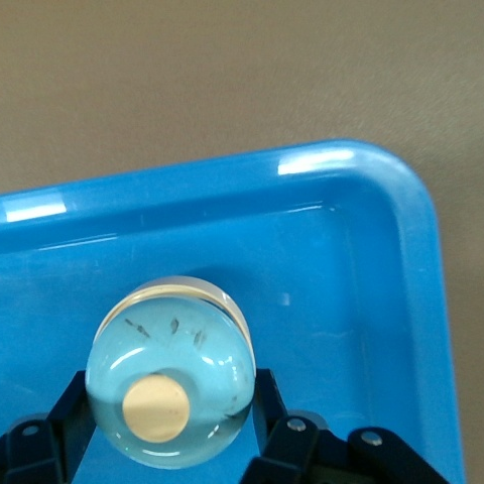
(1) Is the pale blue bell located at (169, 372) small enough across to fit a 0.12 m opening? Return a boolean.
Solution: True
